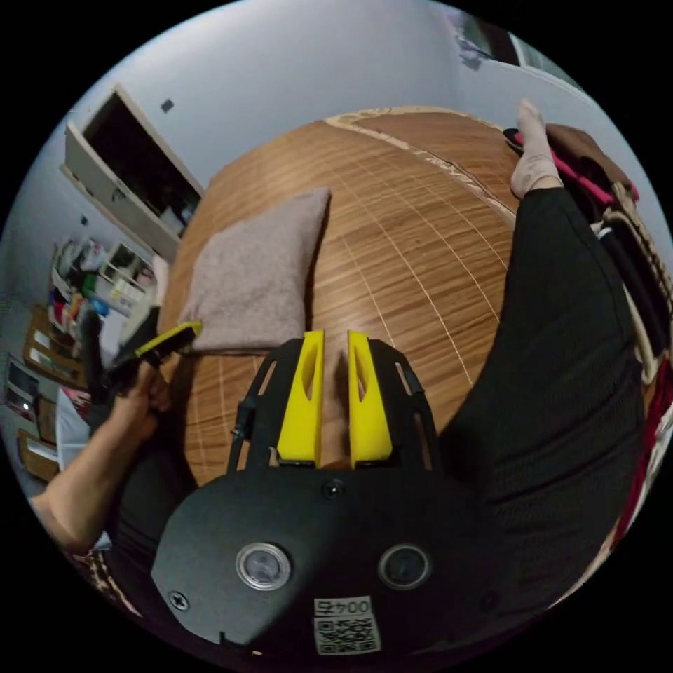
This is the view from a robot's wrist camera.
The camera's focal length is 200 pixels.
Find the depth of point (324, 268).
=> Roughly 0.375 m.
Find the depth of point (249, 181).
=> Roughly 0.747 m.
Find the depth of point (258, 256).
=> Roughly 0.387 m.
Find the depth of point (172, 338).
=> Roughly 0.319 m.
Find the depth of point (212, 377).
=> Roughly 0.366 m.
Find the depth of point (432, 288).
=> Roughly 0.292 m.
